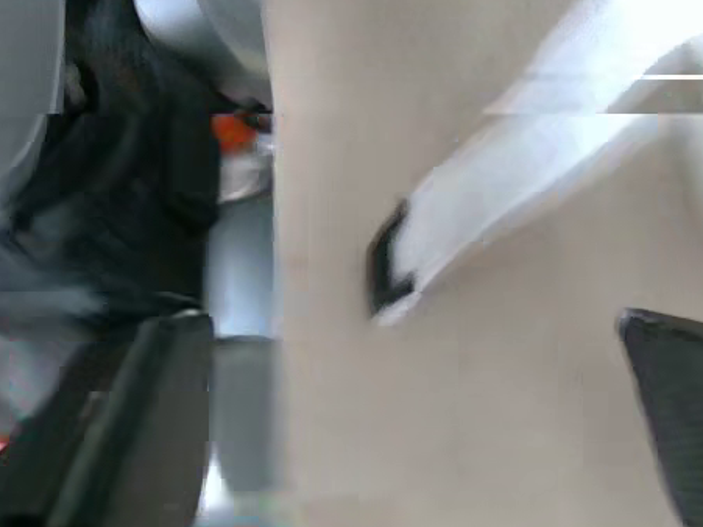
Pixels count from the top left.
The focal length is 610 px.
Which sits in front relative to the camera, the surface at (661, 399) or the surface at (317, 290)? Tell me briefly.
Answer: The nearer one is the surface at (661, 399).
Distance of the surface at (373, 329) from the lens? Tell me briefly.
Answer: I'd estimate 12.1 cm.
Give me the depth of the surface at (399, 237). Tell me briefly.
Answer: Estimated at 12.1 cm.
